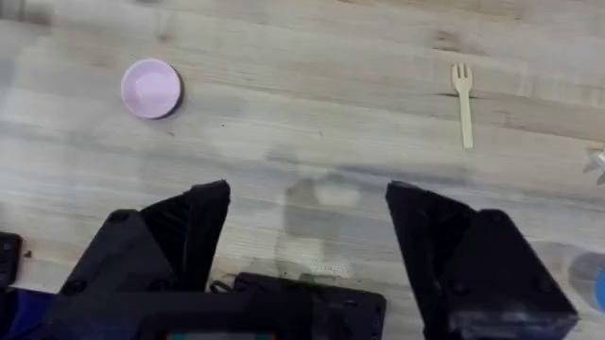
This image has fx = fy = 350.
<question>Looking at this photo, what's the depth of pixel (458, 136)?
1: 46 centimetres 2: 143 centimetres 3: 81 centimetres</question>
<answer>1</answer>
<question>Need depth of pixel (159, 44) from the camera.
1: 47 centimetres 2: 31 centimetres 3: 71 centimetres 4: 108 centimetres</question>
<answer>1</answer>
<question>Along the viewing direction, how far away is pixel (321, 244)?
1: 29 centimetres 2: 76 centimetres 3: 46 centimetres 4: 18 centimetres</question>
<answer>3</answer>
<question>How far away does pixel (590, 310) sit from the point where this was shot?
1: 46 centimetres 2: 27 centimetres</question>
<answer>1</answer>
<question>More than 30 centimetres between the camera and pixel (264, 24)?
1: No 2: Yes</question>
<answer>2</answer>
